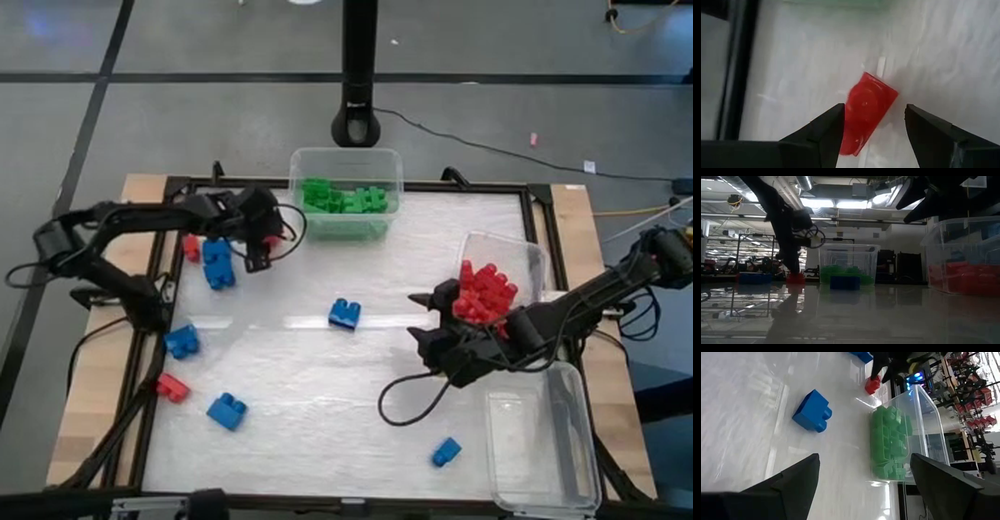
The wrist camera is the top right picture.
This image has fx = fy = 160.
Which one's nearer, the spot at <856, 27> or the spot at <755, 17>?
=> spot at <856, 27>
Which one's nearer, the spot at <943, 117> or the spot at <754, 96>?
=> spot at <943, 117>
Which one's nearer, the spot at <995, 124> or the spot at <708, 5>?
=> spot at <995, 124>
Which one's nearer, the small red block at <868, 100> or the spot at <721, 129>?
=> small red block at <868, 100>
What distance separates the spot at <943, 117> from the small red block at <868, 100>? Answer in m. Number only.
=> 0.062
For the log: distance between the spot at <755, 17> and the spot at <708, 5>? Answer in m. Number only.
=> 0.062
